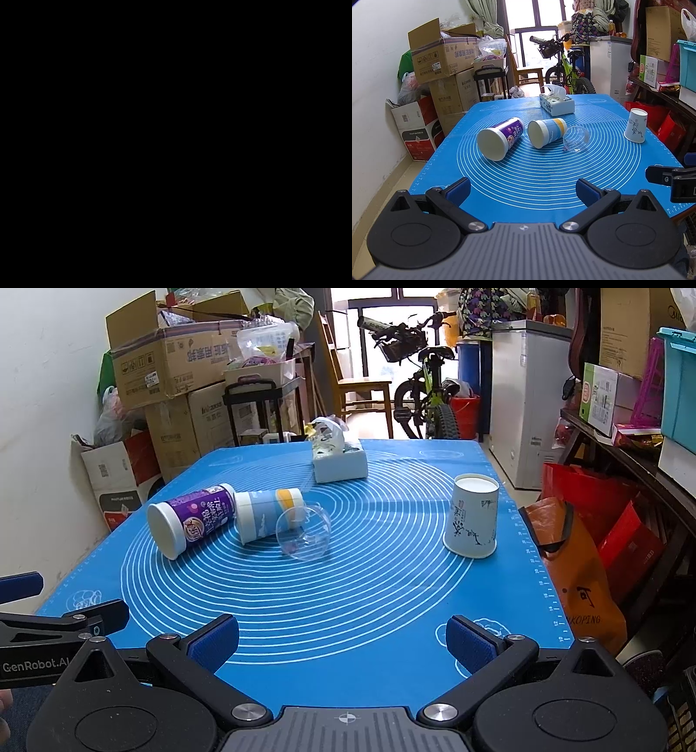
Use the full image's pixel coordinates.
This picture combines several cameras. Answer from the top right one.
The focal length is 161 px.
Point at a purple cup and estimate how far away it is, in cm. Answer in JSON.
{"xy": [500, 139], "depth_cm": 34.2}
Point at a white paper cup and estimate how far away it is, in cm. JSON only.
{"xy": [635, 126], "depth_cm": 35.2}
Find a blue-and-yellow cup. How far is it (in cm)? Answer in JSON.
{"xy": [546, 133], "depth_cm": 36.8}
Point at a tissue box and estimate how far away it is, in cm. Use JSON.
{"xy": [556, 103], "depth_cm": 52.8}
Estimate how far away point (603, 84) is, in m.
1.513
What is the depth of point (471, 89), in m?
1.017
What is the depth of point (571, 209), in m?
0.243
